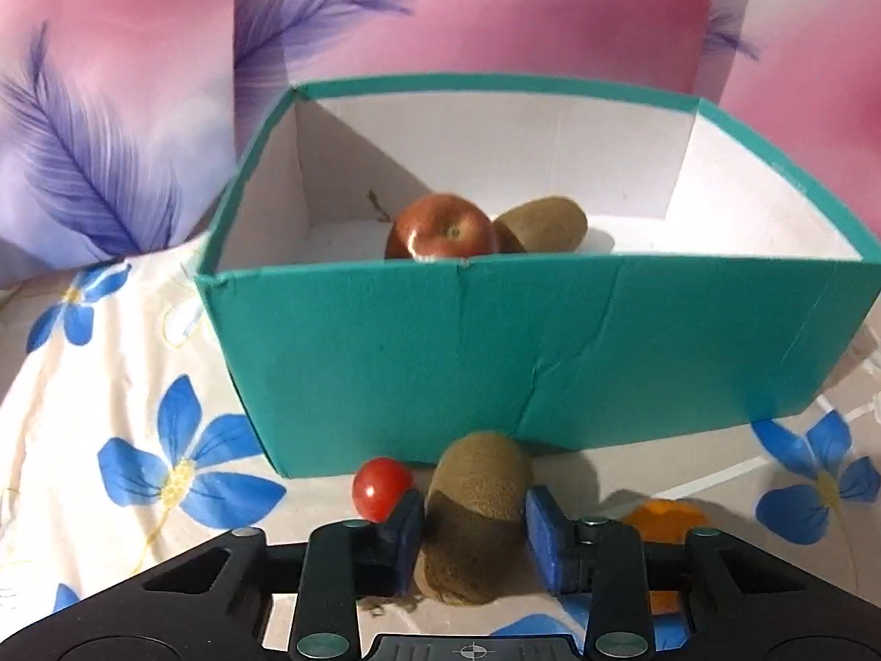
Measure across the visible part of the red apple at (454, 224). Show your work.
Real size ≈ 5.3 cm
Edge pixels: (391, 231), (491, 221)
Size in pixels = √((491 - 391)² + (231 - 221)²) = 100 px
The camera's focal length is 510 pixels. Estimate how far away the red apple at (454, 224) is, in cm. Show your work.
Depth = focal length × real size / size in pixels = 510 × 5.3 / 100 = 27.0 cm
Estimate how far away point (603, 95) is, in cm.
29.4
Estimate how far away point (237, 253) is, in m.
0.170
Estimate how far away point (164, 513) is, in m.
0.189
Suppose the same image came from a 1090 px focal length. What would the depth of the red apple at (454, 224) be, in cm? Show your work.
Depth = focal length × real size / size in pixels = 1090 × 5.3 / 100 = 57.8 cm
